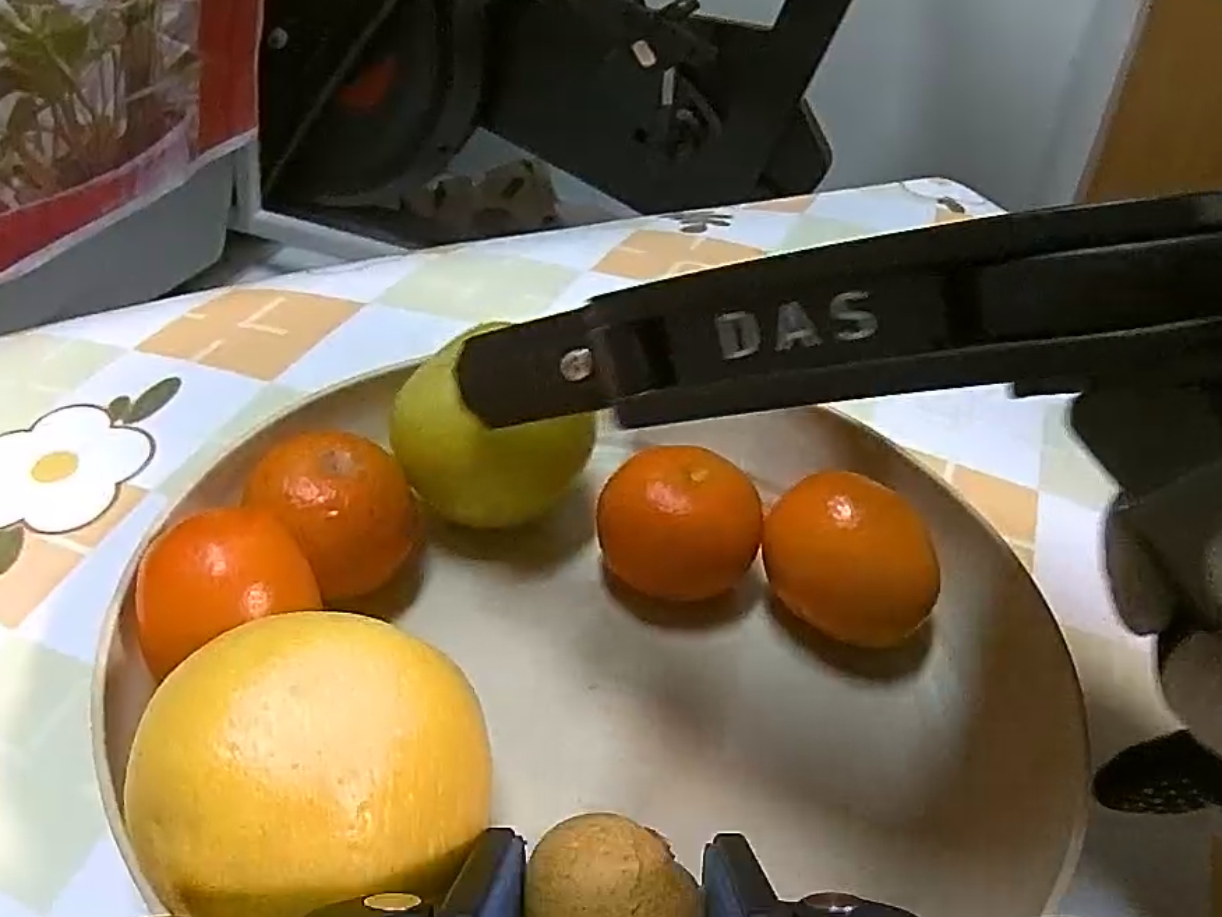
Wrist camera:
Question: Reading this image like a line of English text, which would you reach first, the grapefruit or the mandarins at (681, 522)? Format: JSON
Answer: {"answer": "the grapefruit"}

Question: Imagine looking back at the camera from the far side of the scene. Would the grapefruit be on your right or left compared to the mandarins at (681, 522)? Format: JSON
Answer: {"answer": "right"}

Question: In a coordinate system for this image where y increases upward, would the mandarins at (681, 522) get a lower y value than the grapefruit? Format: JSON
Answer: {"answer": "no"}

